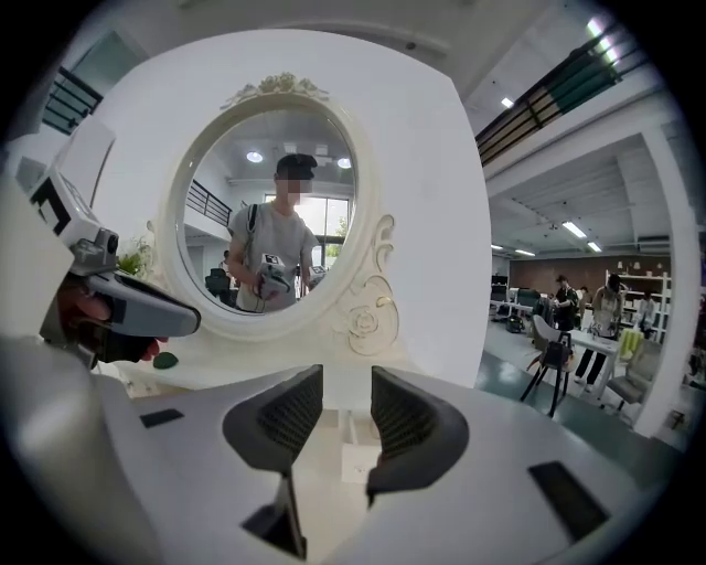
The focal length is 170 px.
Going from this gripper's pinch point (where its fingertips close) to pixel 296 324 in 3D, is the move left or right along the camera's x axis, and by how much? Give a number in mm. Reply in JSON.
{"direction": "left", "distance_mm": 100}

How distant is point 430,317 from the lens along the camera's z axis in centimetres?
37.5

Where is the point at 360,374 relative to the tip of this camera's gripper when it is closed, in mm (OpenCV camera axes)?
(27, 130, 206)

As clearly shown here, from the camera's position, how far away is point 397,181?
33.8 cm

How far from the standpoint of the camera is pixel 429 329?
1.235ft

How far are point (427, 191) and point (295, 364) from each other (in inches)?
20.09

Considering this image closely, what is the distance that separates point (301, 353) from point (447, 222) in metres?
0.470

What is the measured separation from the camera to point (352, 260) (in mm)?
323

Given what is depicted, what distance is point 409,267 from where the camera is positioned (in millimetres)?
354

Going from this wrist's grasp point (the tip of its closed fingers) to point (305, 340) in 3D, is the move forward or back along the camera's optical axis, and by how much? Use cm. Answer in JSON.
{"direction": "forward", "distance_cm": 22.4}

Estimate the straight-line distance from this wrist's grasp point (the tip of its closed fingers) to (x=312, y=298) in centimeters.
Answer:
22.4

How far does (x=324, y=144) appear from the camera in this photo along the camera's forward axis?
0.340 m

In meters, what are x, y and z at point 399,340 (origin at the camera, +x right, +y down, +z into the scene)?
(0.112, 0.126, 0.354)

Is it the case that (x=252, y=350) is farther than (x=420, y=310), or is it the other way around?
(x=420, y=310)

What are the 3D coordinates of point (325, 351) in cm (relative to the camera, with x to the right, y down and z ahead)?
(-5.2, 14.3, 33.8)

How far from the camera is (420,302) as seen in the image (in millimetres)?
365

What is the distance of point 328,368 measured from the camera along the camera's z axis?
32.9 centimetres

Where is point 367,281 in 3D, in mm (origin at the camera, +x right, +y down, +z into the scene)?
(36, -5, 335)

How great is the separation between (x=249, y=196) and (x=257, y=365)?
1.261ft

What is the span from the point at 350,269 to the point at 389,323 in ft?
0.471

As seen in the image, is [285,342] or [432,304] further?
[432,304]

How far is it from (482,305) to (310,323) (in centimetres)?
49.5

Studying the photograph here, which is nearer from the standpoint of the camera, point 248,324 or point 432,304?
point 248,324

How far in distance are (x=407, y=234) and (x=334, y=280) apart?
19.0cm

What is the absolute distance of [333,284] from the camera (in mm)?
321
